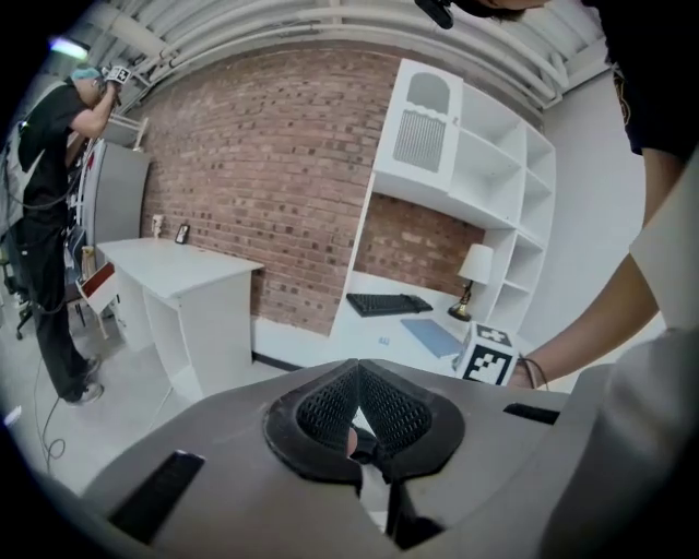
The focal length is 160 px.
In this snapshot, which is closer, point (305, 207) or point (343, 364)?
point (343, 364)

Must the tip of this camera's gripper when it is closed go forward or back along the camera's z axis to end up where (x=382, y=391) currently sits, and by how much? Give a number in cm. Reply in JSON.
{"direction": "back", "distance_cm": 3.0}

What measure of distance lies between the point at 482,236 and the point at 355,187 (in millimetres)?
824

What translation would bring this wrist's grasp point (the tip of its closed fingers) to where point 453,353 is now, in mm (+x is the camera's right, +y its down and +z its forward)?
(282, 166, 301)

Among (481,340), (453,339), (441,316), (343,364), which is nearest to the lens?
(343,364)

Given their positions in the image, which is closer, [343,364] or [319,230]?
[343,364]

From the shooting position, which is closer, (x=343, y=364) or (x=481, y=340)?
(x=343, y=364)

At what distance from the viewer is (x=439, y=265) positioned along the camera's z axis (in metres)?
0.916

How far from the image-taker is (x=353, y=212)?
869 mm

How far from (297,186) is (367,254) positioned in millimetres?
562

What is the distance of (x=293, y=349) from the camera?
1.053m

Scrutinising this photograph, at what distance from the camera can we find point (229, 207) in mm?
871

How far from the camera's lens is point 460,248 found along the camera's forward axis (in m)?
0.886

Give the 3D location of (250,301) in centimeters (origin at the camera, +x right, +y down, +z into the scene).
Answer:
(-69.7, 16.4, 100.9)

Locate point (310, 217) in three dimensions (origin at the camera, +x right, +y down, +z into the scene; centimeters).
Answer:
(-24.0, -33.8, 88.2)

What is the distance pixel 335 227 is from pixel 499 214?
0.886m

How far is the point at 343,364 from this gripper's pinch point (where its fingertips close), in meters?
0.019

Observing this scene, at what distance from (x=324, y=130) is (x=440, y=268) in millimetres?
1058

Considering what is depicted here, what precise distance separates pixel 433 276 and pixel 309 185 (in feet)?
2.924

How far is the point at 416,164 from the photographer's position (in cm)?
51.8

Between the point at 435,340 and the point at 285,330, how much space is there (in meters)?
0.908

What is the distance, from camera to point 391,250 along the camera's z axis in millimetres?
907

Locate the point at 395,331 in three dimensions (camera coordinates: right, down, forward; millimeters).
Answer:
(134, 170, 500)

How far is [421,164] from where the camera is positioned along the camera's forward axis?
0.517 metres

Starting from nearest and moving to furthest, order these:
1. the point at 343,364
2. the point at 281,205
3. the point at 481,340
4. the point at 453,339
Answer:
1. the point at 343,364
2. the point at 481,340
3. the point at 453,339
4. the point at 281,205

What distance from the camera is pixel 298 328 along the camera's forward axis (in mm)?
1038

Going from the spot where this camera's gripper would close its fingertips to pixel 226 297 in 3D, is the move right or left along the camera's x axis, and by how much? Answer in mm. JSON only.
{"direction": "left", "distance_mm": 611}
